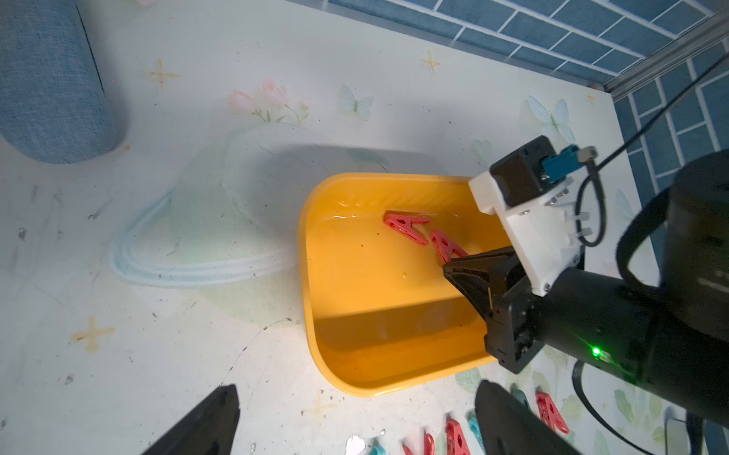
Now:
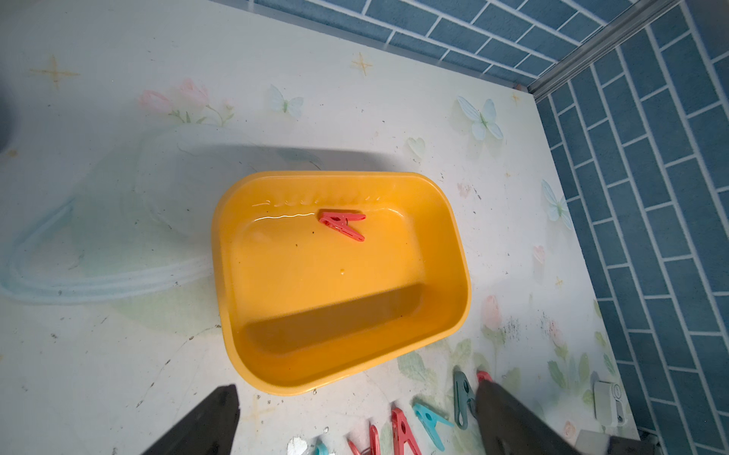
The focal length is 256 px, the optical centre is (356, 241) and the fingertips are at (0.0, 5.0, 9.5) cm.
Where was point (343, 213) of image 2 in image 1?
[408, 216]
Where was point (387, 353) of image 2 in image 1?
[450, 367]
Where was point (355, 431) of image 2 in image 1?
[410, 437]
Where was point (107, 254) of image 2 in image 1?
[198, 244]
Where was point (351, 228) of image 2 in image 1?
[415, 232]
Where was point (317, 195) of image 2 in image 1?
[384, 196]
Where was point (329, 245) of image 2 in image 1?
[393, 247]
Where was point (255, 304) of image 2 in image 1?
[324, 300]
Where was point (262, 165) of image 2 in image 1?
[333, 164]
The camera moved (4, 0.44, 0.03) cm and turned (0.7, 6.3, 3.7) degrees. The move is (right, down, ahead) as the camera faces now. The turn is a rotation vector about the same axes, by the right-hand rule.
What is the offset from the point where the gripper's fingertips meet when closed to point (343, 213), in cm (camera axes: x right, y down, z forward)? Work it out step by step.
Match in image 1: (408, 216)
Lens distortion: small
With the camera's turn undone = (408, 216) rotated by (-0.7, -6.3, -3.7) degrees = (378, 217)
Parallax in x = 378 - 343 = 35 px
Pixels from centre = 378 - 356 = 22 px
Depth = (focal length * move right - pixels from centre * move ahead) / parallax = (256 * 4 - 22 * 0.03) / 35 = (1024 - 0.66) / 35 = 1023.34 / 35 = 29.2 cm
Right of the camera = (x - centre x) * depth / focal length = (343 - 356) * 29.2 / 256 = -1.5 cm
Down from the camera = (y - centre y) * depth / focal length = (213 - 241) * 29.2 / 256 = -3.2 cm
Offset = (right, down, depth) - fingertips = (-1.5, -3.2, 29.2) - (0.0, 5.0, 9.5) = (-1.5, -8.2, 19.7) cm
Between the fingers? no
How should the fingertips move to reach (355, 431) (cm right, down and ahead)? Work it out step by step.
Match in image 1: (410, 437)
Lens distortion: small
With the camera's turn undone = (410, 437) rotated by (-0.7, -6.3, -3.7) degrees = (394, 435)
Parallax in x = 394 - 355 = 39 px
Pixels from centre = 394 - 356 = 38 px
Depth = (focal length * move right - pixels from centre * move ahead) / parallax = (256 * 4 - 38 * 0.03) / 39 = (1024 - 1.14) / 39 = 1022.86 / 39 = 26.2 cm
Right of the camera: about -0.1 cm
Down from the camera: about 18.2 cm
Offset = (right, down, depth) - fingertips = (-0.1, 18.2, 26.2) - (0.0, 5.0, 9.5) = (-0.1, 13.2, 16.7) cm
Between the fingers? no
